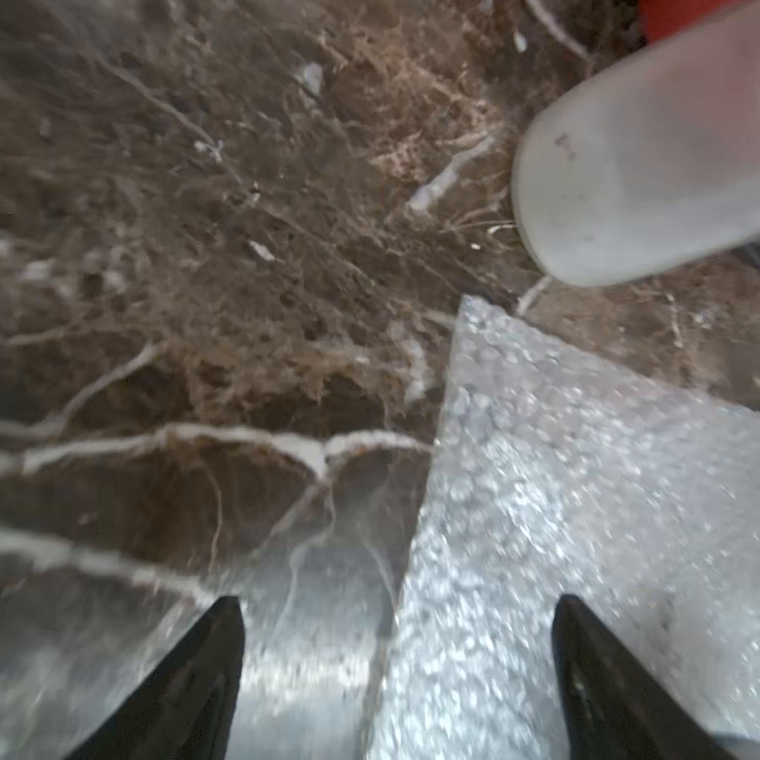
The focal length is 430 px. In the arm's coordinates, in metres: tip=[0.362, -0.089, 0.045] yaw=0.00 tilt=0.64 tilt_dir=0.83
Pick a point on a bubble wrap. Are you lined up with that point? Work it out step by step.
Bubble wrap: at (626, 492)
Spot straight below the gripper: (338, 553)
Gap right in the picture ~ 0.130 m
Gap up in the picture ~ 0.002 m
Picture right, in the arm's axes = (cos(yaw), sin(yaw)) = (cos(0.00), sin(0.00)) = (1.000, 0.000)
Picture up, in the arm's axes = (-sin(yaw), cos(yaw)) = (0.000, 1.000)
Move = gap right * picture right + gap up * picture up = 0.130 * (1.000, 0.000) + 0.002 * (0.000, 1.000) = (0.130, 0.002) m
New position = tip + move = (0.362, -0.089) + (0.130, 0.002) = (0.492, -0.087) m
Distance to move = sqrt(0.130**2 + 0.002**2) = 0.130 m
Lined up (within 0.02 m)? 0.130 >= 0.02, so no
